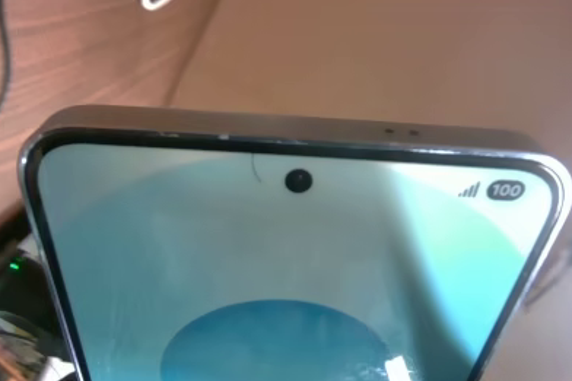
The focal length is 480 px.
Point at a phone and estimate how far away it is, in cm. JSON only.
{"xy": [294, 257], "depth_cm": 6.9}
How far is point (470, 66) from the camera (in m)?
0.758
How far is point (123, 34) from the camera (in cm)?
46.6
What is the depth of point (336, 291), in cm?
7.3
